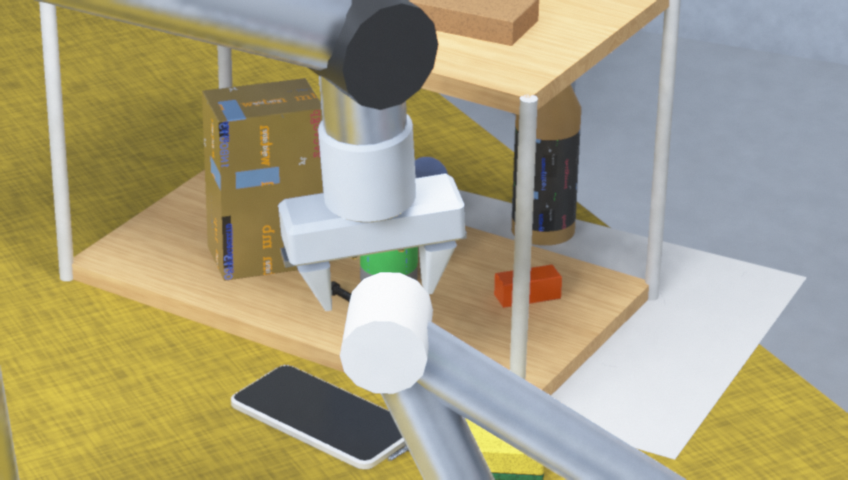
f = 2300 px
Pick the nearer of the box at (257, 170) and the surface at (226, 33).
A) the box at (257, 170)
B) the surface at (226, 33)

B

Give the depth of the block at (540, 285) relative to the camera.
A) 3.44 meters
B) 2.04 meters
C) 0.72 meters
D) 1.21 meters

B

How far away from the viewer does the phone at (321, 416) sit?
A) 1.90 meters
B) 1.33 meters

A

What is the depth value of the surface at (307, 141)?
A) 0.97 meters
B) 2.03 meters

B

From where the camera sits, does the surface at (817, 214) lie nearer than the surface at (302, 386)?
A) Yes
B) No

B

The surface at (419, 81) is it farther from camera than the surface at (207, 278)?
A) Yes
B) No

B

